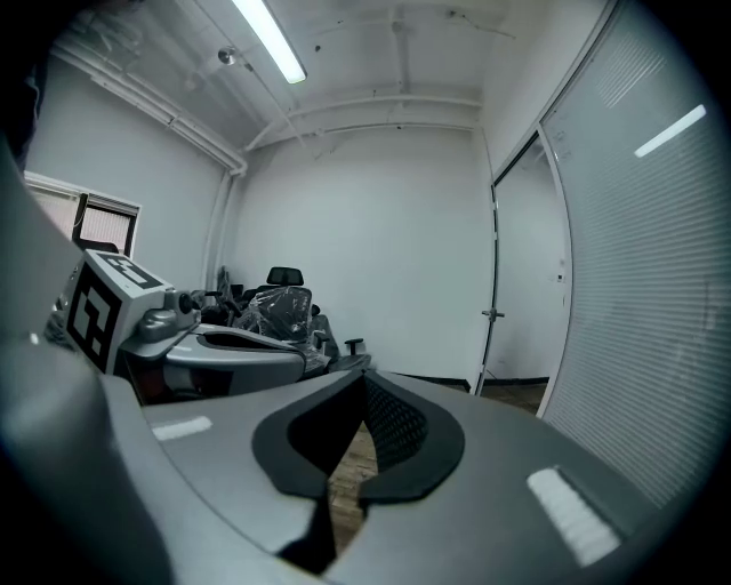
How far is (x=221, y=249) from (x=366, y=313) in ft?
7.711

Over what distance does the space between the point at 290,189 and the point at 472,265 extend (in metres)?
2.458

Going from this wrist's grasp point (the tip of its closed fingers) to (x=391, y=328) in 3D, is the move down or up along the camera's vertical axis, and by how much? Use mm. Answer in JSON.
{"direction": "down", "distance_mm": 351}

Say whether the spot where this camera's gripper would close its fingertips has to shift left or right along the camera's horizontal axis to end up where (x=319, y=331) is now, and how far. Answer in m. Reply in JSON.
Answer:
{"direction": "left", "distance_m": 0.383}

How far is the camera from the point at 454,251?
1.623m

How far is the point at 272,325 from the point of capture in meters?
1.289

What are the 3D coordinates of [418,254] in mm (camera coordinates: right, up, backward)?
(530, 369, -1711)

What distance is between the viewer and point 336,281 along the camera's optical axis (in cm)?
191.4

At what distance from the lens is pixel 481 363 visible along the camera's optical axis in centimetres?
146.1

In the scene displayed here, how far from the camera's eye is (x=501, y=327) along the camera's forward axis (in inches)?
49.34

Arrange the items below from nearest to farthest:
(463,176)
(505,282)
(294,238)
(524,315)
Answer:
(524,315) < (505,282) < (463,176) < (294,238)

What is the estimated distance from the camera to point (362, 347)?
1.840m

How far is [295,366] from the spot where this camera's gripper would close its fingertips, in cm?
5.4

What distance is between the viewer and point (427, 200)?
1.689m

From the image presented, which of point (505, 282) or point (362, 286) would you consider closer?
point (505, 282)

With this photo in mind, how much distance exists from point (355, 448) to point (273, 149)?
3.886m

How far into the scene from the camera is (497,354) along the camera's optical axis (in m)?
1.269

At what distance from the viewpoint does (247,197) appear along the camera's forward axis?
2.243 meters

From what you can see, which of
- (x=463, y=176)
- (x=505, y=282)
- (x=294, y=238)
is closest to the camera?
(x=505, y=282)

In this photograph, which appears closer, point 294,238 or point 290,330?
point 290,330

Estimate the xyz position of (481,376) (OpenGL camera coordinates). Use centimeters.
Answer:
(112.7, -85.2, -141.3)

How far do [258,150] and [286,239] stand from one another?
2022 mm

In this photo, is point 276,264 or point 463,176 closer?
point 463,176

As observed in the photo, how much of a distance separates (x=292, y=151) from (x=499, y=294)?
3256 millimetres

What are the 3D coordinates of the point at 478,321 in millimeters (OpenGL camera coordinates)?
(1116, -318, -1547)

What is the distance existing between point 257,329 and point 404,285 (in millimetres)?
1408

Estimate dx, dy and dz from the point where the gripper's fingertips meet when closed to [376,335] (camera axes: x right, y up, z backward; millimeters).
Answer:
(107, -432, -1701)
